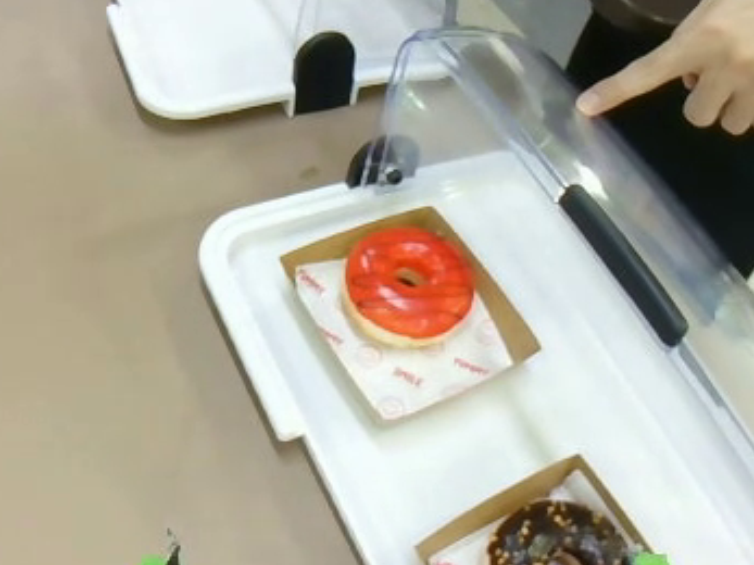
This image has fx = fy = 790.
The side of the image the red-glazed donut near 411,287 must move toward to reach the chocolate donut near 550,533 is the right.
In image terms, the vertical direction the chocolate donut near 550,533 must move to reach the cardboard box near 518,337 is up.
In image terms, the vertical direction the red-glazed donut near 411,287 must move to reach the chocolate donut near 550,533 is down.
